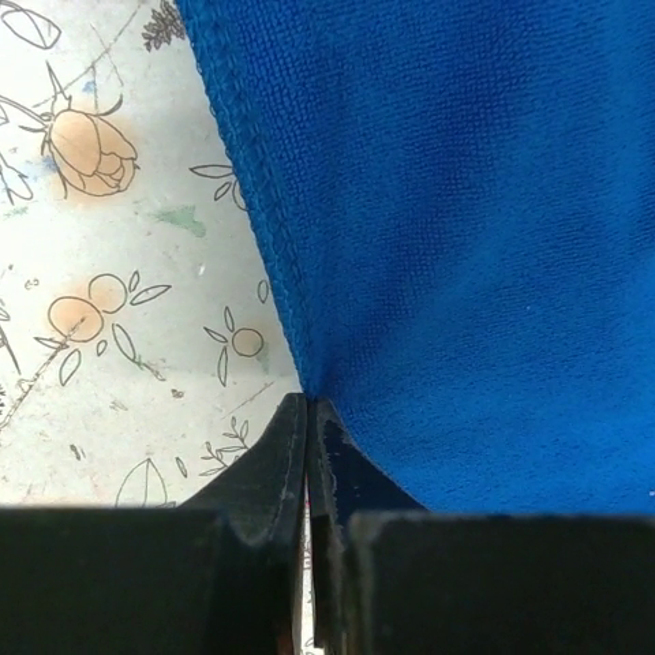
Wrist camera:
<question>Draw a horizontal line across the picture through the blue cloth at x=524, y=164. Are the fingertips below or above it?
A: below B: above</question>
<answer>A</answer>
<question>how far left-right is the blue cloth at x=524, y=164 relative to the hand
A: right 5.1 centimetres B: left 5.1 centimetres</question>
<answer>A</answer>
